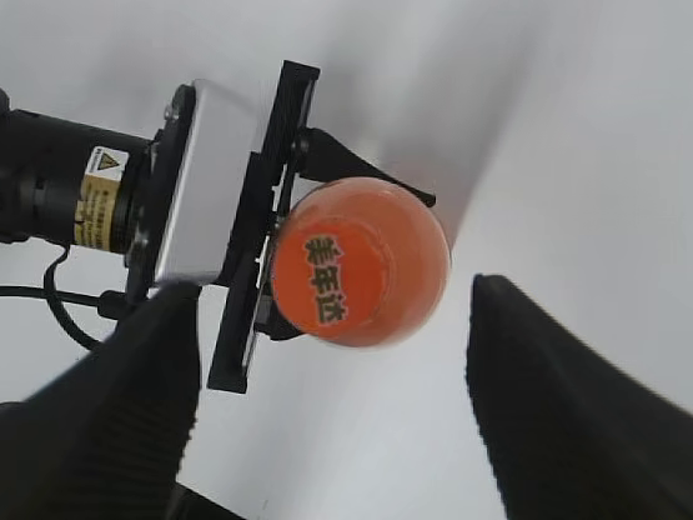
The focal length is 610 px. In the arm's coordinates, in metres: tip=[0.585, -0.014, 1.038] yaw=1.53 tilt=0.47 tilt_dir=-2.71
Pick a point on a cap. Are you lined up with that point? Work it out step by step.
Cap: at (329, 271)
Where the gripper would land: (360, 299)
Gap right in the image ≈ -0.008 m
Gap up in the image ≈ 0.007 m
Image right, in the arm's axes = (cos(yaw), sin(yaw)) = (cos(1.53), sin(1.53)) = (0.041, 0.999)
Image up, in the arm's axes = (-sin(yaw), cos(yaw)) = (-0.999, 0.041)
Move = gap right × image right + gap up × image up = -0.008 × (0.041, 0.999) + 0.007 × (-0.999, 0.041) = (-0.007, -0.008) m
New position = tip + move = (0.585, -0.014) + (-0.007, -0.008) = (0.578, -0.022) m
Length of the move = √((-0.007)² + (-0.008)²) = 0.011 m
Lined up (within 0.02 m)? 0.011 < 0.02, so yes
